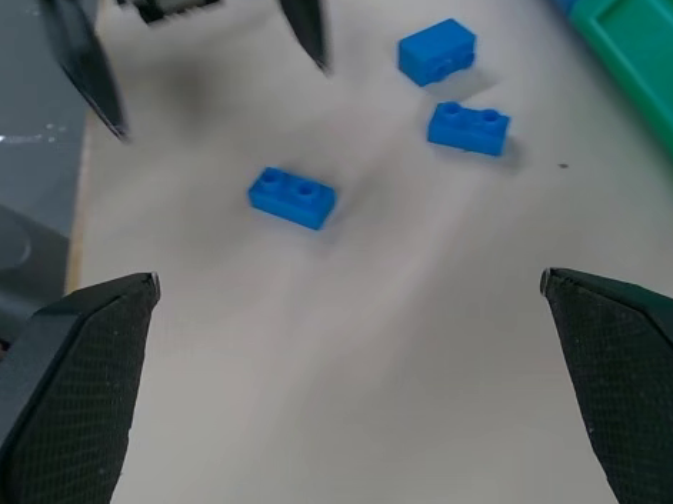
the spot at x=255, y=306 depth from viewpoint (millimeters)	202
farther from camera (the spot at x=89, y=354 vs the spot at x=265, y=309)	spot at x=265, y=309
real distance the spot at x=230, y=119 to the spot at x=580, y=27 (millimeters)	156
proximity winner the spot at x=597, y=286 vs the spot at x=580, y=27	spot at x=597, y=286
